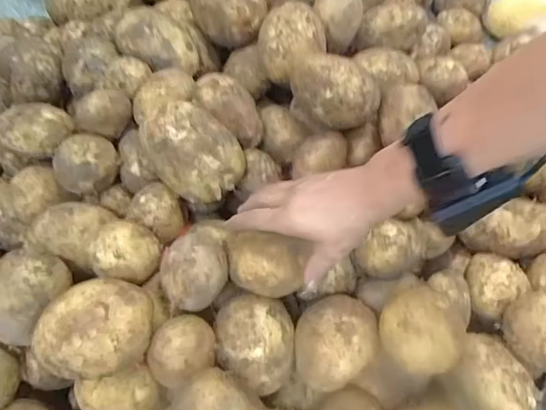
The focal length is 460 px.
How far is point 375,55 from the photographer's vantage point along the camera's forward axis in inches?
24.00

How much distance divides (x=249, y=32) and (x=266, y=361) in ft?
1.37

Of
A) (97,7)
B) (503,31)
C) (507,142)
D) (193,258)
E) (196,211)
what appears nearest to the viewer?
(507,142)

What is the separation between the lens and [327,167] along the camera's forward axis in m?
0.52

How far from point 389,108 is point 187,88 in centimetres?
23.2

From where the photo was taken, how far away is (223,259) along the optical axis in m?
0.44

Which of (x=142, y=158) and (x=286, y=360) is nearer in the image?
(x=286, y=360)

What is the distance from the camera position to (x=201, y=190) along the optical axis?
0.49 metres

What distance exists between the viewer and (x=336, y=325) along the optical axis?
0.44 m

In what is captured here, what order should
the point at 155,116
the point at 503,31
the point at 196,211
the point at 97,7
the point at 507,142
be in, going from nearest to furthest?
the point at 507,142 < the point at 155,116 < the point at 196,211 < the point at 97,7 < the point at 503,31

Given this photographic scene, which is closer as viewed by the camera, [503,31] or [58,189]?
[58,189]

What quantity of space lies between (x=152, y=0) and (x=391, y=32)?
351 mm

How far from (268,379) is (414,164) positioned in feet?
0.87

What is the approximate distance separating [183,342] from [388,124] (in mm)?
324

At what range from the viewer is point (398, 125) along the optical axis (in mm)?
520

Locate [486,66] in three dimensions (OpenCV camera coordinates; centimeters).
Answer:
(34.7, -22.4, 74.1)

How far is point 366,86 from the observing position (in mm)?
501

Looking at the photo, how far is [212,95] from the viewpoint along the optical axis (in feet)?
1.68

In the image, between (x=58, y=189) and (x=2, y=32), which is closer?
(x=58, y=189)

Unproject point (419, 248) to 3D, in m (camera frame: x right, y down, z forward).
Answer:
(0.162, 0.049, 0.505)

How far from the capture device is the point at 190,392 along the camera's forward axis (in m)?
0.40

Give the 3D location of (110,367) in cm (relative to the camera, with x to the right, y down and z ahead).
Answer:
(-14.6, 14.5, 40.8)

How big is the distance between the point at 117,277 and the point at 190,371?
117 mm
